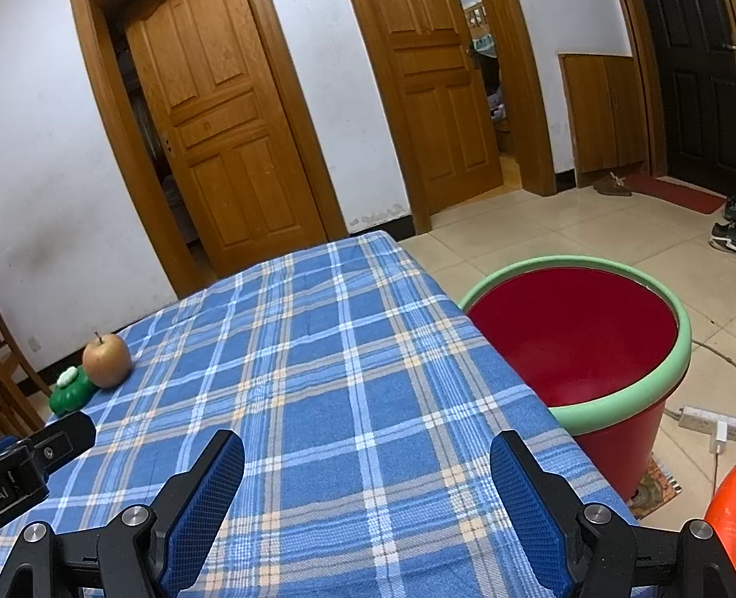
What is the depth value of pixel (261, 63)?
Answer:
1.74 m
Estimate how far pixel (241, 248) lies from pixel (90, 259) in the physical scene.
Answer:
0.93 m
Estimate depth: pixel (155, 79).
Answer:
1.78 m
If I drew a straight line from pixel (261, 63) to pixel (521, 467), how long would it be?
Answer:
2.19 m
Would pixel (241, 248) be more than 3.7 m from the camera in this shot? Yes or no?
Answer:
no
distance from pixel (484, 27) to pixel (155, 79)?
Answer:
2.21 m
Taking pixel (521, 467) as the reference, how far behind it is pixel (484, 27) in depth?
Answer:
2.13 m
